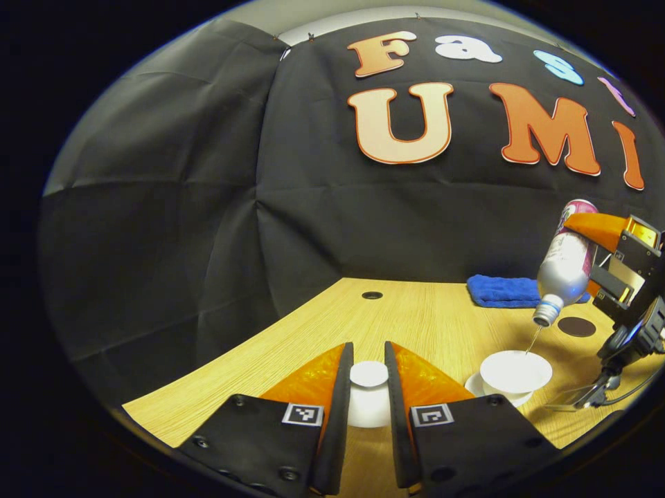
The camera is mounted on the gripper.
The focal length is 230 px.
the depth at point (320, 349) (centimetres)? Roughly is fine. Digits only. 32
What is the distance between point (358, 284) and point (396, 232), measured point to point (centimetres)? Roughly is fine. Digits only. 21
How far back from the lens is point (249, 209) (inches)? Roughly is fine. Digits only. 26
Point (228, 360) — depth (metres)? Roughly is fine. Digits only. 0.26
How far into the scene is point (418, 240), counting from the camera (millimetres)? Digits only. 614
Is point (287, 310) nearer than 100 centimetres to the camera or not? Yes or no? Yes.
